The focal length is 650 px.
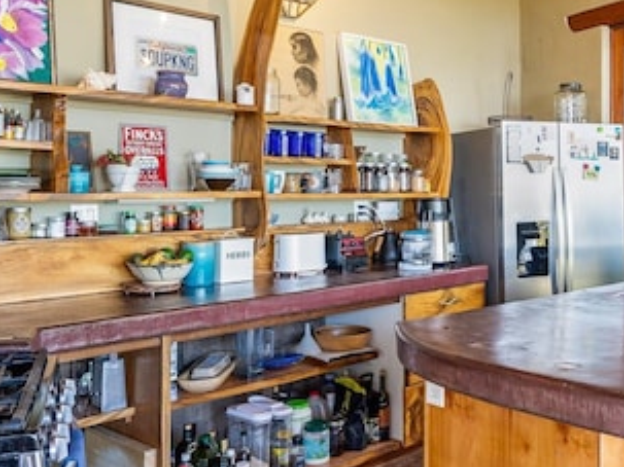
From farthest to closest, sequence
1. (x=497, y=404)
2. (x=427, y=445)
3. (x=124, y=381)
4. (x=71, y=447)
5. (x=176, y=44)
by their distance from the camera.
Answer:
1. (x=176, y=44)
2. (x=124, y=381)
3. (x=71, y=447)
4. (x=427, y=445)
5. (x=497, y=404)

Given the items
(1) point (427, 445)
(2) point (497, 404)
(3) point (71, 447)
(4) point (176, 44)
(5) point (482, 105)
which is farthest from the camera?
(5) point (482, 105)

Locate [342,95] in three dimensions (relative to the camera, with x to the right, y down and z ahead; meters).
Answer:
(0.19, -0.80, 3.74)

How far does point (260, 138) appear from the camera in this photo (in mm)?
3256

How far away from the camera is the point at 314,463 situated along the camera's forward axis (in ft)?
10.3

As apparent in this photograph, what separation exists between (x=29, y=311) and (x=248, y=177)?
1.12m

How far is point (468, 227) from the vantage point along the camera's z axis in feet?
12.6

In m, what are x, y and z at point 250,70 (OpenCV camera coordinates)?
(-0.30, -0.83, 3.35)

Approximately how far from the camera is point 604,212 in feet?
12.4

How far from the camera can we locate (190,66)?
329 cm

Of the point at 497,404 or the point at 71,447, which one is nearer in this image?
the point at 497,404

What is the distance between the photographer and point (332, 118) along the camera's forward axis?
11.9 ft

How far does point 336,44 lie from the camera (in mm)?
3761

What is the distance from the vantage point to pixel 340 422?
3315 millimetres

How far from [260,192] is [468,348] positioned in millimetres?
1891

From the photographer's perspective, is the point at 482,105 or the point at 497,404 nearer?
the point at 497,404

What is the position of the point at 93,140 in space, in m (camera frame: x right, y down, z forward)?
(-0.94, -0.42, 3.10)

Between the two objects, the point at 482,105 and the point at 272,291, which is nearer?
the point at 272,291

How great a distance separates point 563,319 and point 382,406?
1.70m

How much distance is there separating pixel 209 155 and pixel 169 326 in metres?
1.10

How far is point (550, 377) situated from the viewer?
1.29 m

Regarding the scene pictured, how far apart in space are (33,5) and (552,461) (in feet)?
8.76

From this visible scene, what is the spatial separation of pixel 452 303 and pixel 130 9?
2117 millimetres
